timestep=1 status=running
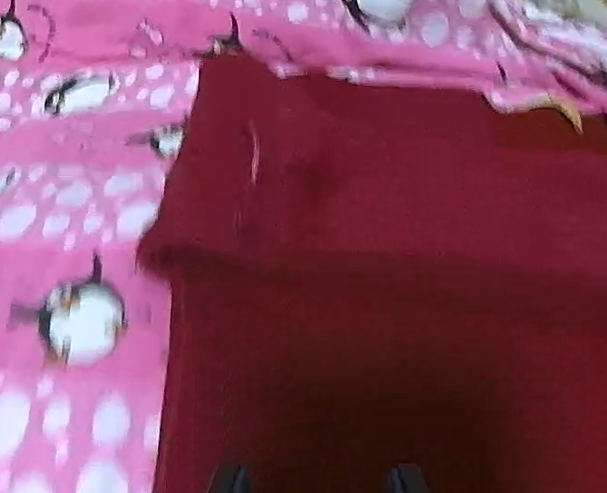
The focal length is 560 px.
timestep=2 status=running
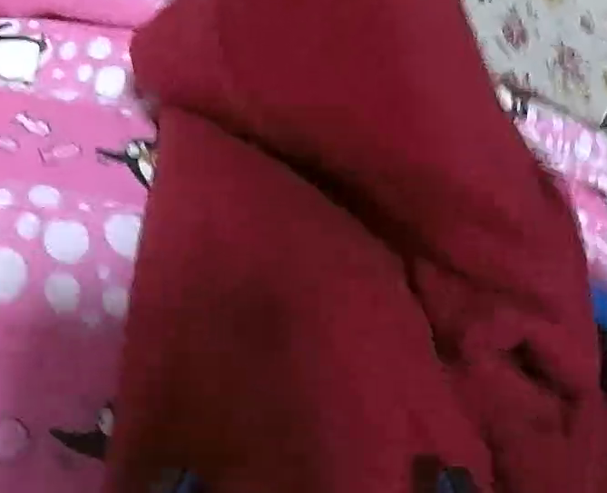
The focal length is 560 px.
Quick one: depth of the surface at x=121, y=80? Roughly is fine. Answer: 288 mm
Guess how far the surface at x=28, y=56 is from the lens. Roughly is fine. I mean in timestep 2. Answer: 272 mm
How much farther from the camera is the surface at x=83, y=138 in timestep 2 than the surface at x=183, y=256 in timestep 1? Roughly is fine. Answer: 40 mm
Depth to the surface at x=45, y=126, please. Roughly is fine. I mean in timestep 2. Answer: 236 mm
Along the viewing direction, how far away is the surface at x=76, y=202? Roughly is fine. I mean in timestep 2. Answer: 207 mm
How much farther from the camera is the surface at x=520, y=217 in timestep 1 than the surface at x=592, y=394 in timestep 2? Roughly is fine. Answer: 75 mm
